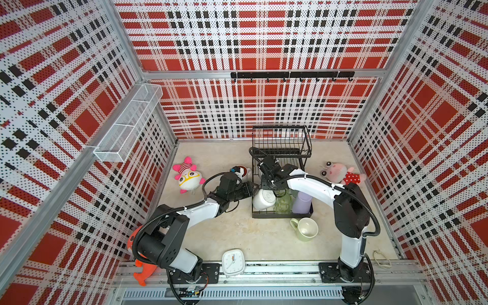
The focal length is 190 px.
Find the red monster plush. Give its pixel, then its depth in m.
(148, 270), 0.740 m
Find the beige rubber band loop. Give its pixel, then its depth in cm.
(388, 266), 73.9 cm
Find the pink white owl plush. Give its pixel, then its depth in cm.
(189, 179), 95.5 cm
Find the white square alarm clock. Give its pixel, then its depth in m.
(233, 262), 0.753 m
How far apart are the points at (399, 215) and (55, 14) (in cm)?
145.6
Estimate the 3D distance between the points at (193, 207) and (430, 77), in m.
0.970
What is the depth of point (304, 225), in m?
0.785
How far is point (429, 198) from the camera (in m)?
0.714
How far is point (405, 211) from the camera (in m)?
0.831
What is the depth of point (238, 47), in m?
0.834
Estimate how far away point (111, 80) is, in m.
0.741
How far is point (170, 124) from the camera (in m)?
1.177
